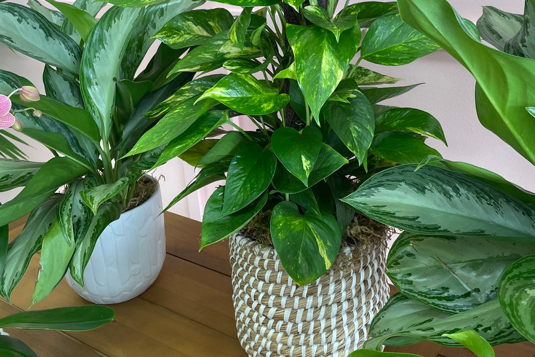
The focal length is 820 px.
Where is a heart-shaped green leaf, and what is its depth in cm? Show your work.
Location: (305, 241)
Edge pixels: (282, 202), (322, 274)
Apparent size = √((322 − 282)² + (274 − 202)²) = 82 px
Actual size ≈ 10.1 cm
Depth = focal length × actual size / apparent size = 820 × 10.1 / 82 = 101.0 cm
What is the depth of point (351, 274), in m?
1.083
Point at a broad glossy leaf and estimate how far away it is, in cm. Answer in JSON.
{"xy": [454, 208], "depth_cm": 88.2}
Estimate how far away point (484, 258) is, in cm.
89.0
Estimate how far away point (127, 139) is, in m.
1.293
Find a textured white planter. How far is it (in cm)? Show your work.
Location: (126, 255)
Edge pixels: (92, 301), (160, 197)
Apparent size = √((160 − 92)² + (301 − 197)²) = 124 px
Actual size ≈ 19.8 cm
Depth = focal length × actual size / apparent size = 820 × 19.8 / 124 = 130.9 cm
